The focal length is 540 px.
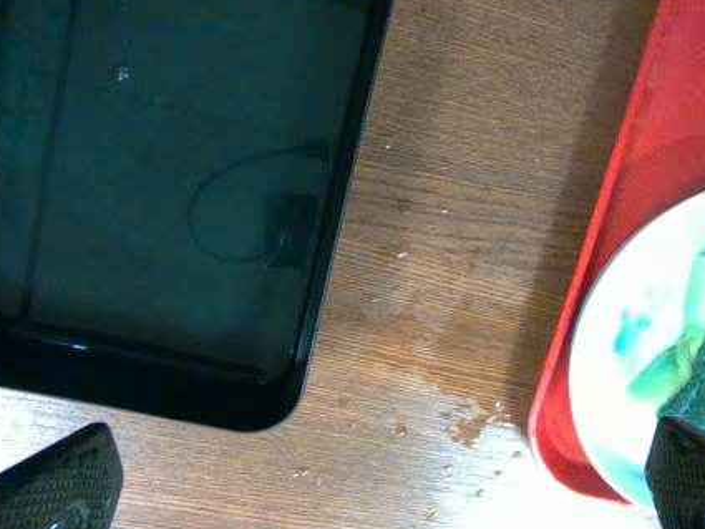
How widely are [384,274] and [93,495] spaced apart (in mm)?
193

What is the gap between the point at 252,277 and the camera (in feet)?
0.877

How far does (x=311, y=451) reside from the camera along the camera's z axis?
290mm

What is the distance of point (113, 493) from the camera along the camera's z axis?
97mm

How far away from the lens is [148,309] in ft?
0.882

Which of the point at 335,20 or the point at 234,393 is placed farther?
the point at 234,393

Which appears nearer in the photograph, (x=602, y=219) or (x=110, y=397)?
(x=110, y=397)

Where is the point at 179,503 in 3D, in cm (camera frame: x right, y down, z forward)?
(-9.2, 12.8, 29.4)

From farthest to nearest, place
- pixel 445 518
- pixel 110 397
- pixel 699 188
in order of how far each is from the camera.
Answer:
pixel 445 518
pixel 699 188
pixel 110 397

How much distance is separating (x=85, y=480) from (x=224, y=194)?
0.185m

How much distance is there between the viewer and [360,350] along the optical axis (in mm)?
279

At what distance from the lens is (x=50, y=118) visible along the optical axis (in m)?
0.250

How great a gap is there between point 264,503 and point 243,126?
0.649ft

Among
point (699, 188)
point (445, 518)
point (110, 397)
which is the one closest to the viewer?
point (110, 397)

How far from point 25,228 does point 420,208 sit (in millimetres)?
186

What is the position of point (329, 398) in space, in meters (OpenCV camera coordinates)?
(-0.012, 0.070, 0.284)

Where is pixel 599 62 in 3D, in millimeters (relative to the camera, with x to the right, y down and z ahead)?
(120, -98, 251)

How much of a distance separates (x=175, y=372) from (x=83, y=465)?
7.48 inches

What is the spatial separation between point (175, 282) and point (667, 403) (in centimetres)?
25.2

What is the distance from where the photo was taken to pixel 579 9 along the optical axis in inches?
9.68

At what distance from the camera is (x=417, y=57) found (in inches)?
9.84

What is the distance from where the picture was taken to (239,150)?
254 millimetres

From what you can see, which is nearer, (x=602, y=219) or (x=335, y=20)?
(x=335, y=20)
